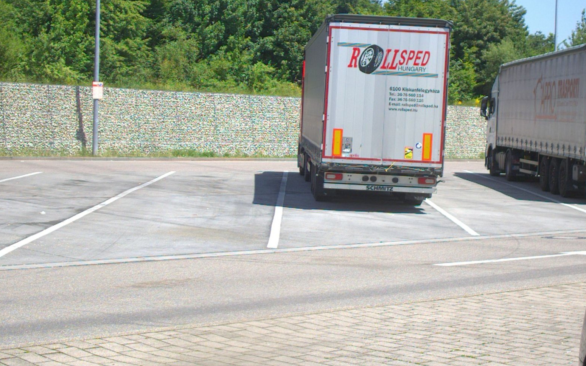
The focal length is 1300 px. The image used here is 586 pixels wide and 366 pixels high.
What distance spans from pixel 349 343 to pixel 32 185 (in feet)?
73.5

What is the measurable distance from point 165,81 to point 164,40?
188 centimetres

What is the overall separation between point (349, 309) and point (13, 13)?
133ft

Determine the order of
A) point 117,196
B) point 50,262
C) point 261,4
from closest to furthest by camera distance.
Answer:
point 50,262, point 117,196, point 261,4

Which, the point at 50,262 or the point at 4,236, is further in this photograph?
the point at 4,236

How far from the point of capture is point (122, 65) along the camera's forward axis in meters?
52.4

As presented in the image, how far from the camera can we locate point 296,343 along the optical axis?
9.08 m

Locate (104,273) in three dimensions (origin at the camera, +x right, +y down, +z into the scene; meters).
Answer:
(-2.18, 1.04, 15.00)

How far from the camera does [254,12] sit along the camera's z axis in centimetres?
5784

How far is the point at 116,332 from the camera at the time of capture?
10.0 m

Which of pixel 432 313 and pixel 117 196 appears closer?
pixel 432 313

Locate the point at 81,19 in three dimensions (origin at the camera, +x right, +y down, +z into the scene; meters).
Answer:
(-8.41, -6.48, 51.52)

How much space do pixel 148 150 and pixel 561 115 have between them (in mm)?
18825

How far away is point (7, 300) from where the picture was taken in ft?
39.9

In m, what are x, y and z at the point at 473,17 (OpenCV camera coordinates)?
(10.00, -9.12, 71.64)

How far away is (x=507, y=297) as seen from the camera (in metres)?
11.7

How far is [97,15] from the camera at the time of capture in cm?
5110

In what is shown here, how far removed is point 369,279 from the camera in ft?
47.6

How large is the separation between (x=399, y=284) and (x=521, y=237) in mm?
8769

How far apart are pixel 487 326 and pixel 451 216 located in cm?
1628

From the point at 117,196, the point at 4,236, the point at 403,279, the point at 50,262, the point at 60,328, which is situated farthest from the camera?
the point at 117,196

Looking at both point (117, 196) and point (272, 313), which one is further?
point (117, 196)

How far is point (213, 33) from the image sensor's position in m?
56.5
